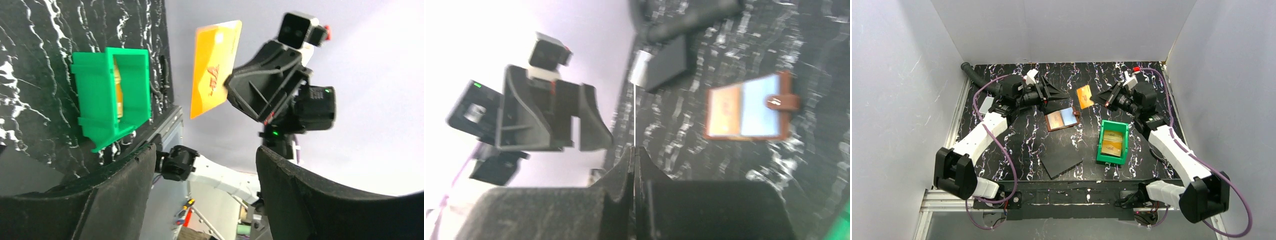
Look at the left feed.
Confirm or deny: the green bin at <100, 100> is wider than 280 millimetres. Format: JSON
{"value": false}
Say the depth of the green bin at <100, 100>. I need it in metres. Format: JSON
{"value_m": 0.354}
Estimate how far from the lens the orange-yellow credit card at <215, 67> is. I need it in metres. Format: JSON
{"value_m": 0.195}
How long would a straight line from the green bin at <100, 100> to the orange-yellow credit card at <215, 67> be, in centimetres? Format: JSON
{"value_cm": 24.4}
